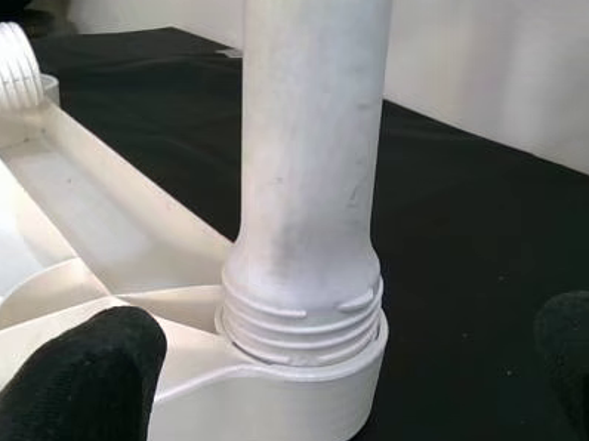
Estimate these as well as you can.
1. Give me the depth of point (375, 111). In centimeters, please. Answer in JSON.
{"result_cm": 17.8}
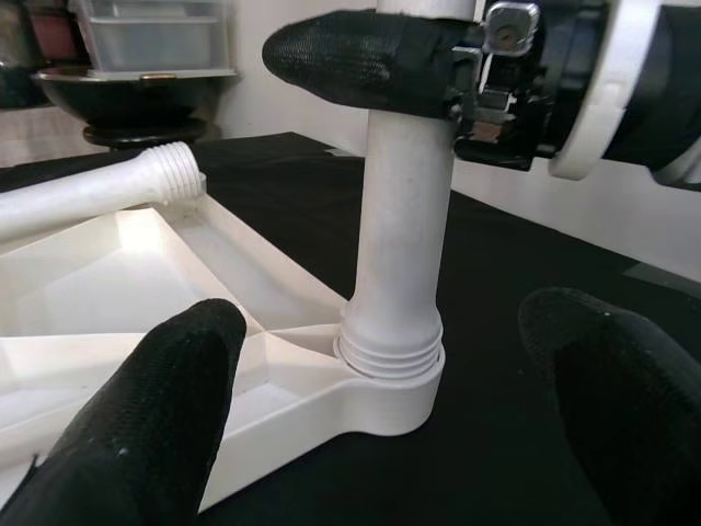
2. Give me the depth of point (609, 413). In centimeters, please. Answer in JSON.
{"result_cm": 7.2}
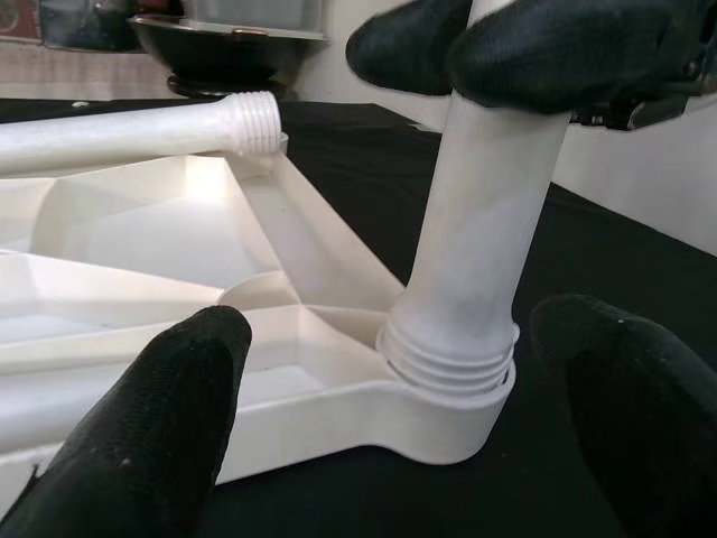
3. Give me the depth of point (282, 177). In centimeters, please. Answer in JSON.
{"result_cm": 39.9}
